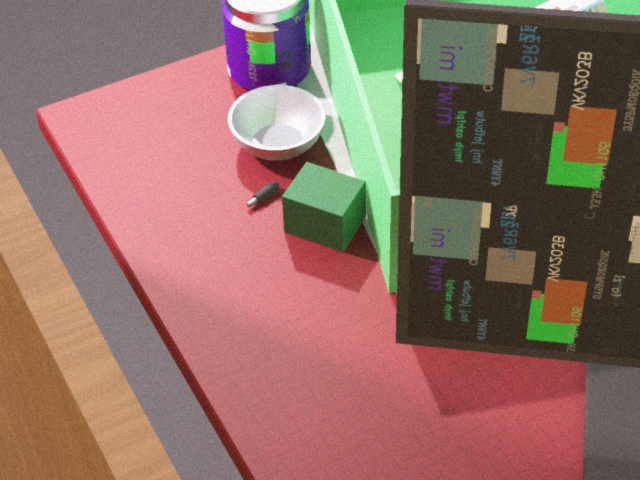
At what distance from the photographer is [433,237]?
1021mm

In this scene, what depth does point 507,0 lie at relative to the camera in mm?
1537

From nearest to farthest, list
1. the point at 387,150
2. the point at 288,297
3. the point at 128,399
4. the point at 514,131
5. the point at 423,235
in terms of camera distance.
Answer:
the point at 128,399 < the point at 514,131 < the point at 423,235 < the point at 288,297 < the point at 387,150

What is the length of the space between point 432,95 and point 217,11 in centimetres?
173.9

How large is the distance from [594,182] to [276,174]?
1.523 feet

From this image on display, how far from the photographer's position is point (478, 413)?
3.829ft

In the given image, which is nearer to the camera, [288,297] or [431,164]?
[431,164]

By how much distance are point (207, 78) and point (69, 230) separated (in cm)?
83.8

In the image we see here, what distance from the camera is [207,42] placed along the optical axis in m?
2.55

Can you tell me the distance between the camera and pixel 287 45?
1.40 metres

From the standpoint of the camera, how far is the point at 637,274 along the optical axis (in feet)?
3.34

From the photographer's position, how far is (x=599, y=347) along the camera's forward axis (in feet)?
3.55

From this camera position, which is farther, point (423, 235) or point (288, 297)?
point (288, 297)

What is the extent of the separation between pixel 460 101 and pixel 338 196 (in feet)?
1.19

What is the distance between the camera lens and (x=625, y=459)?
1.12 meters

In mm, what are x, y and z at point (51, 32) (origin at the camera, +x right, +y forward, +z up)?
(-484, 2582, 374)

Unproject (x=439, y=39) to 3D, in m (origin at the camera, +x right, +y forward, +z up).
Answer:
(0.074, 0.892, 0.125)

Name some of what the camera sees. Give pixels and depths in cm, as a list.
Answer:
- bowl [276,121]: 140.9 cm
- block [324,206]: 126.8 cm
